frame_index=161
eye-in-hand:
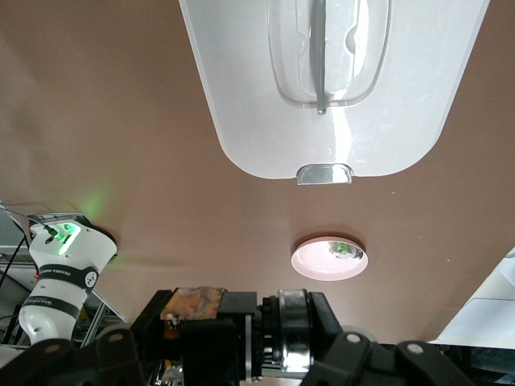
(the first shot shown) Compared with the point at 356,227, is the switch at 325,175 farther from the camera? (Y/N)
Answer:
N
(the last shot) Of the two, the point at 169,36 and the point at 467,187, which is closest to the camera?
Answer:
point at 169,36
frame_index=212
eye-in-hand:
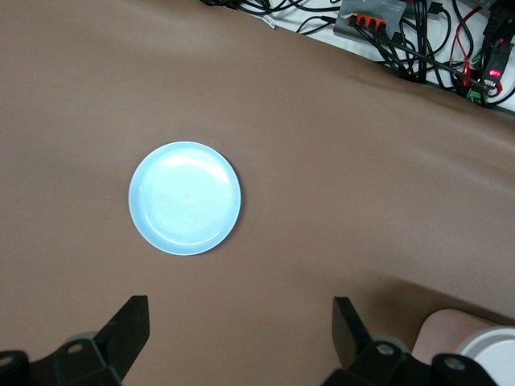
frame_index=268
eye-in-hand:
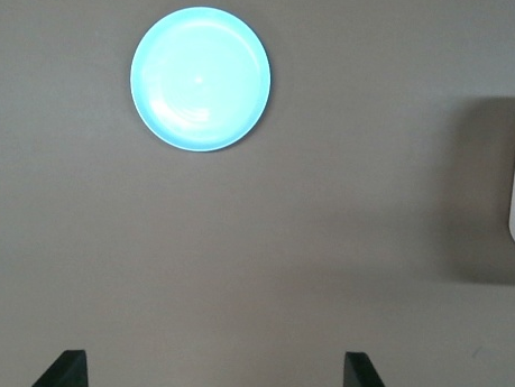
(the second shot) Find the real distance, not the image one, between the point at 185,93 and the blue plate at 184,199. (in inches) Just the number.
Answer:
7.0
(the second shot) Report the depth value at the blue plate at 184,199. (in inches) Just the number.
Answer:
20.4
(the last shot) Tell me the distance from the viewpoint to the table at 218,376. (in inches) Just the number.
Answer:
24.8
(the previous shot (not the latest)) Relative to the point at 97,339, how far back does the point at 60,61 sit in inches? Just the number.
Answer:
16.6
